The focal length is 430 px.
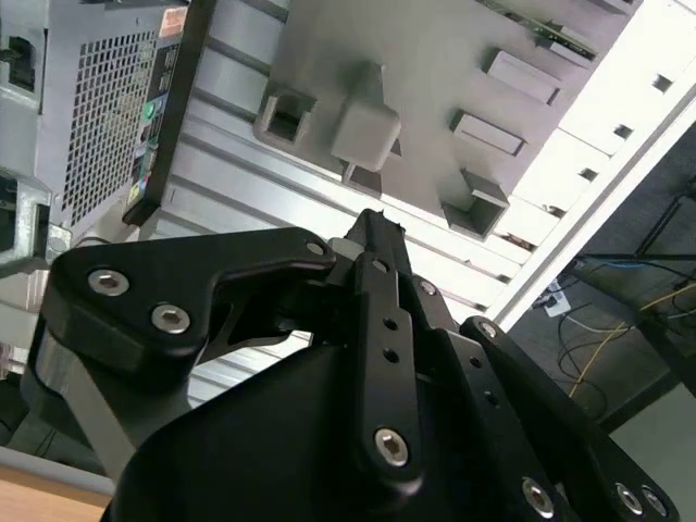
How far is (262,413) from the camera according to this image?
69mm

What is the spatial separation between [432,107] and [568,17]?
0.11m

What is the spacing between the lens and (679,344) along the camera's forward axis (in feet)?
4.86

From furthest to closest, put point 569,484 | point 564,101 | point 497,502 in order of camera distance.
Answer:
point 564,101
point 569,484
point 497,502

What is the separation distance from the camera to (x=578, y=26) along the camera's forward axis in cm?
29.4

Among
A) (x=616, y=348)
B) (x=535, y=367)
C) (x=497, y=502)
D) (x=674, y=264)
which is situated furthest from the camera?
(x=616, y=348)

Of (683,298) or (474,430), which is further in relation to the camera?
(683,298)

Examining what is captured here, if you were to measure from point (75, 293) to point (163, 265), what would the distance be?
0.02 meters

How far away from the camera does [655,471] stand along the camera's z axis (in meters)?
1.51

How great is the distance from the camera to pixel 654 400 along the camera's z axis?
1.60m

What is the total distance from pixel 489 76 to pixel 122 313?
0.32m

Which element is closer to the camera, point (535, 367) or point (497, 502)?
point (497, 502)

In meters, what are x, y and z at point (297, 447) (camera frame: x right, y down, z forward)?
(-0.008, 0.029, 0.067)

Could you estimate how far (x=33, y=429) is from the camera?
179.7 cm

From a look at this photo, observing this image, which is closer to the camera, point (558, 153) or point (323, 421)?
point (323, 421)

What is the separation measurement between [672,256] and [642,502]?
1.30 metres

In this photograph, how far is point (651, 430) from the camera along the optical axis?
5.170 feet

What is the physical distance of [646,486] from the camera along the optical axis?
86mm

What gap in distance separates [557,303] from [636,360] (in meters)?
0.45

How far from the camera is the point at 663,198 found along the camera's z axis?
123.3cm

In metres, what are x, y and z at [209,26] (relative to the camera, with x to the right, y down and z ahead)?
(-0.095, -0.161, 0.297)

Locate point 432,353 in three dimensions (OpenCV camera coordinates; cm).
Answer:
(2.1, 2.3, 10.5)

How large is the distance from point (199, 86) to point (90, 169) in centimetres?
12.1
